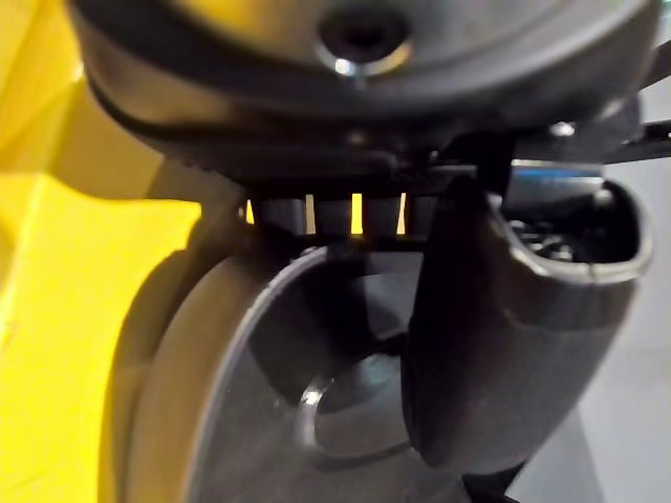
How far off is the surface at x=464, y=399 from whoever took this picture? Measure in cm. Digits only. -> 5.4
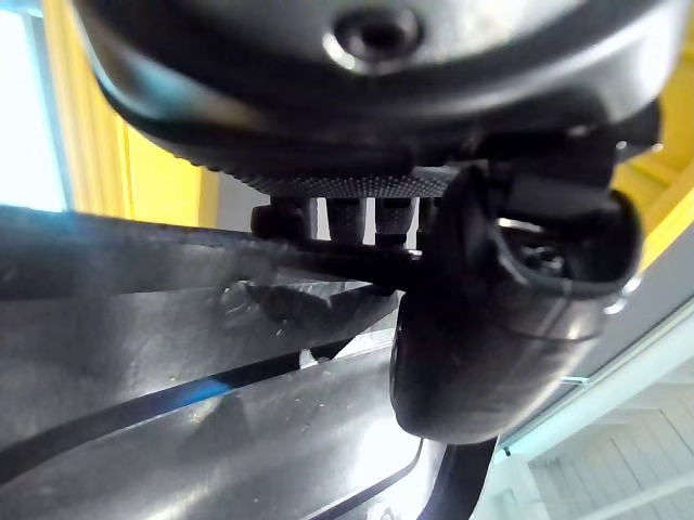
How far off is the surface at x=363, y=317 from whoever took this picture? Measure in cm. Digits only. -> 10.4
